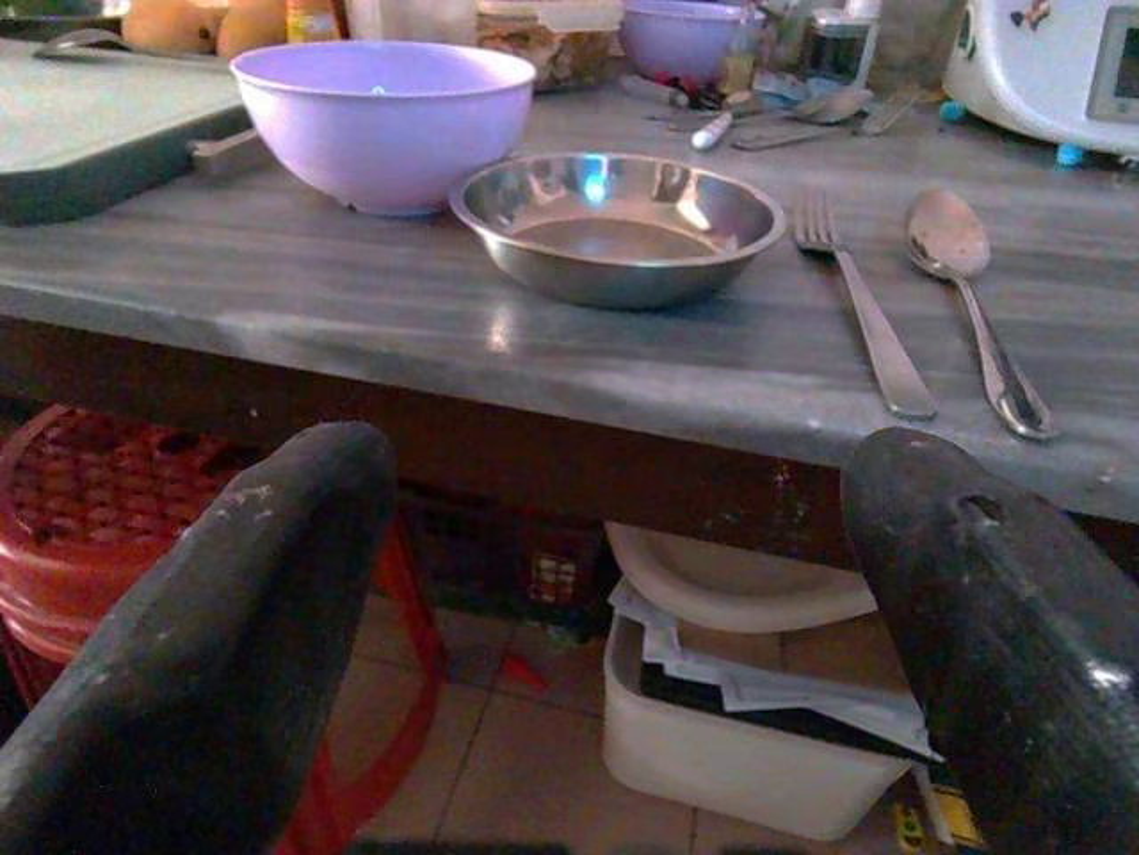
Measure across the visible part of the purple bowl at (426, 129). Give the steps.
Physical size: about 12.1 cm
Opposite edges: (255, 125), (520, 132)
Size in pixels = sqrt((520 - 255)^2 + (132 - 125)^2) = 265 px
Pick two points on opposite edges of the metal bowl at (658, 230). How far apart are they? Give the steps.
Physical size: about 12.6 cm
Opposite edges: (476, 230), (783, 230)
Size in pixels = 783 - 476 = 307 px
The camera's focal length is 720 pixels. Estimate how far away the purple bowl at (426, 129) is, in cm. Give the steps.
Depth = focal length * physical size / size in pixels = 720 * 12.1 / 265 = 32.9 cm
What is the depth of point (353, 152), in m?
0.31
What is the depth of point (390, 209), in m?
0.35
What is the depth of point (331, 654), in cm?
7.7
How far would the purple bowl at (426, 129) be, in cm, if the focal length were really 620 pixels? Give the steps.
Depth = focal length * physical size / size in pixels = 620 * 12.1 / 265 = 28.3 cm
